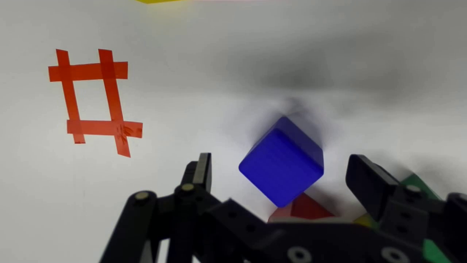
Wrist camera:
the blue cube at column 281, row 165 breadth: 5.1cm.
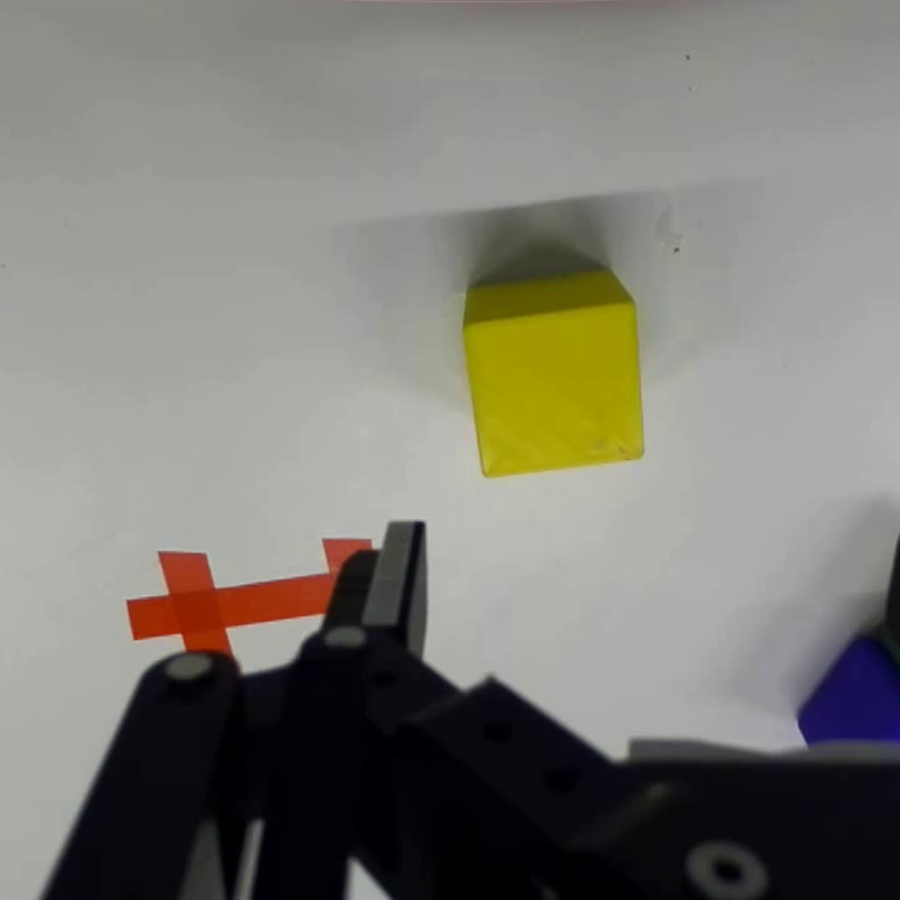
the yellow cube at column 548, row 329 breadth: 4.9cm.
